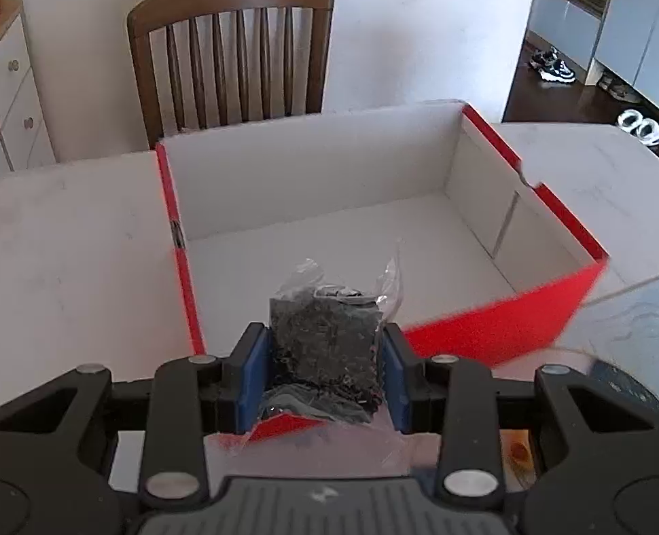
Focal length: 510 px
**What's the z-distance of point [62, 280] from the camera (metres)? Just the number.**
0.402

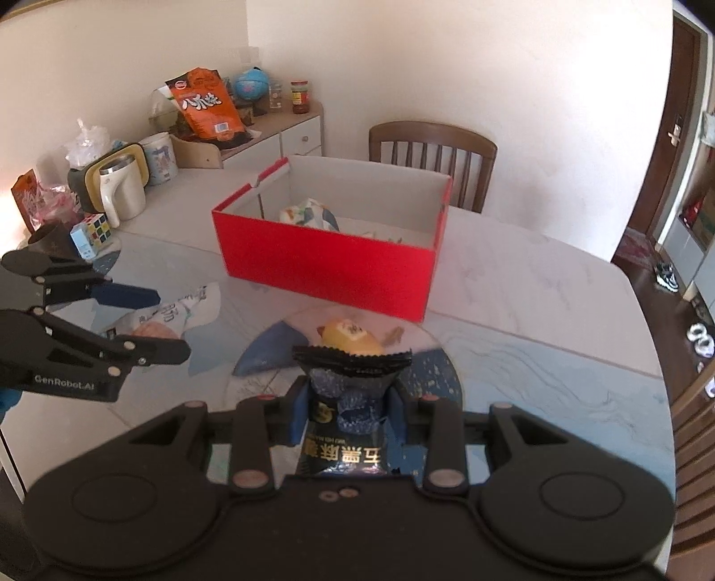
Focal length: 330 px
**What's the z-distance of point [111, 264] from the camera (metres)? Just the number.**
0.489

